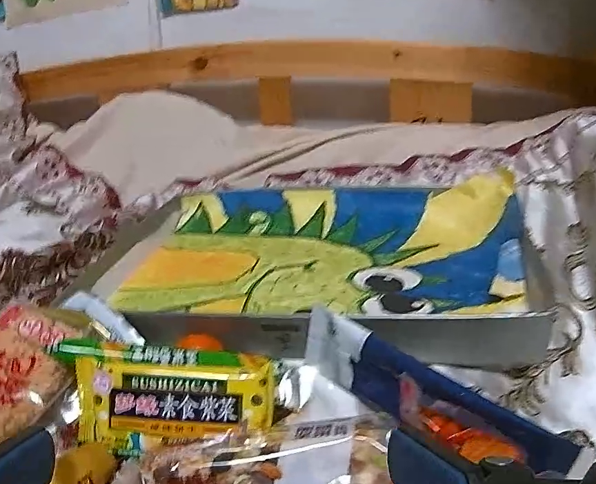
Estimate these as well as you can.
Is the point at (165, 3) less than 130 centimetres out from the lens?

yes

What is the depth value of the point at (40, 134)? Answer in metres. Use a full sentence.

In camera coordinates, the point at (40, 134) has a depth of 0.682 metres.

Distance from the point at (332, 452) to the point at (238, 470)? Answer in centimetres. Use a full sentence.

The point at (238, 470) and the point at (332, 452) are 4.4 centimetres apart.

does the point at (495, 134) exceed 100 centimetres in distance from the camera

no

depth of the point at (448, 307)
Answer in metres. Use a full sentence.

Looking through the camera, the point at (448, 307) is about 0.355 metres away.

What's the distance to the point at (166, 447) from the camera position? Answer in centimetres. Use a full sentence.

In this image, the depth of the point at (166, 447) is roughly 23.7 centimetres.

